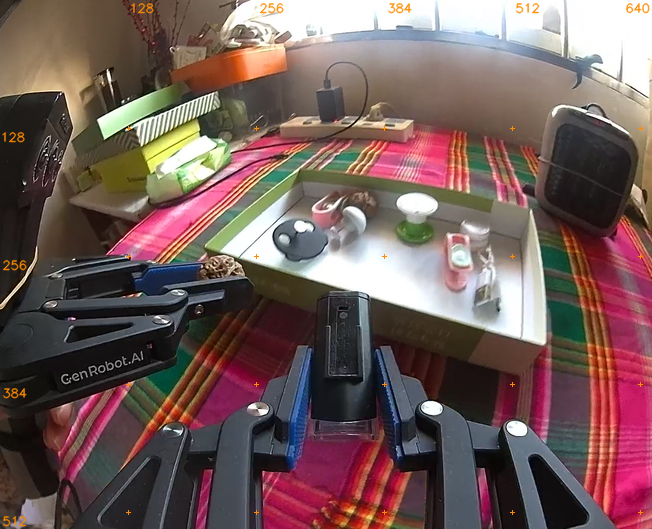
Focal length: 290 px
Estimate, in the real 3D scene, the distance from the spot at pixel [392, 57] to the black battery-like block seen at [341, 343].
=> 62.5 cm
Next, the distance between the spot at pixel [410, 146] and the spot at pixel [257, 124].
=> 38.7 cm
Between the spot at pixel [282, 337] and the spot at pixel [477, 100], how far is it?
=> 57.9 cm
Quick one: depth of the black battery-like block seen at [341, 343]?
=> 10.9 cm
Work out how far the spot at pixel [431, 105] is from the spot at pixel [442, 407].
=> 61.3 cm
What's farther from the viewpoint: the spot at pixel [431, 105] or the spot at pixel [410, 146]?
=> the spot at pixel [431, 105]
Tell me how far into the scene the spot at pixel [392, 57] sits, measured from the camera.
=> 48.3 cm
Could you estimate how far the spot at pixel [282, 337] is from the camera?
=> 18.5 cm
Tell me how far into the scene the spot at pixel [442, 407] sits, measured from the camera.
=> 7.3 cm
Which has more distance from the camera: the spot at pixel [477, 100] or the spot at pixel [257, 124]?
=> the spot at pixel [257, 124]
